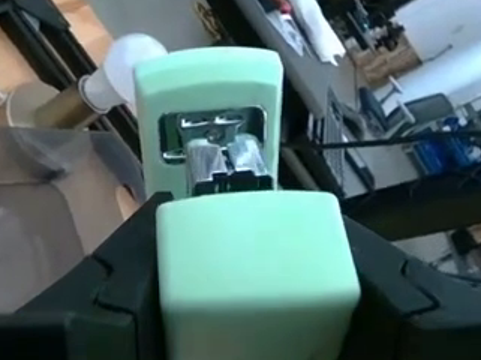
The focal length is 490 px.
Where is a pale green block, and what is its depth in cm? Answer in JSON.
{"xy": [258, 269], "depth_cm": 7.1}
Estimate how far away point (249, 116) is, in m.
0.112
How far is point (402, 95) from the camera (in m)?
4.491
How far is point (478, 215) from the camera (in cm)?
39.4
